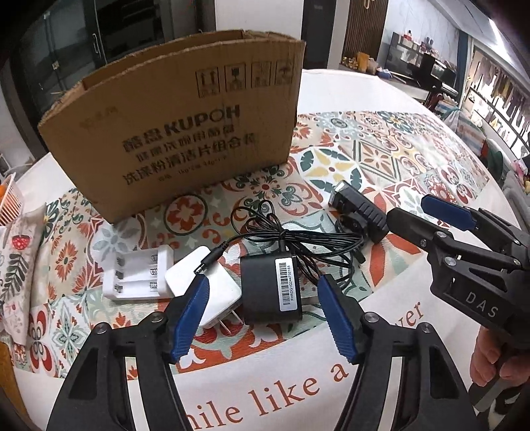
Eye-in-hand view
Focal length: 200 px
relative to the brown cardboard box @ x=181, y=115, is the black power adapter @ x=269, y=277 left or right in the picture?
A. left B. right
B. right
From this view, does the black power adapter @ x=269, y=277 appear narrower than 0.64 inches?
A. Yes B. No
B. No
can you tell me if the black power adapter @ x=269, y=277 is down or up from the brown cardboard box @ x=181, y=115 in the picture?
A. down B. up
A. down
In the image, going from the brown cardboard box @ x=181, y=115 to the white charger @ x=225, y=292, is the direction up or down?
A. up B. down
B. down
